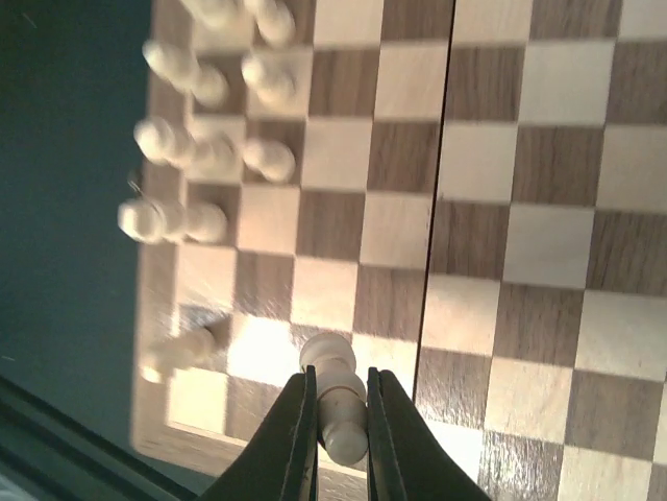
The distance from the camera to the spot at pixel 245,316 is 193 mm.
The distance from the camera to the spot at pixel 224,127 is 192 mm.
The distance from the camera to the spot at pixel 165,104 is 200 mm.
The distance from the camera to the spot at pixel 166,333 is 207 mm.
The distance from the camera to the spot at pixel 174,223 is 158 mm.
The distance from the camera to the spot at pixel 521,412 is 161 mm.
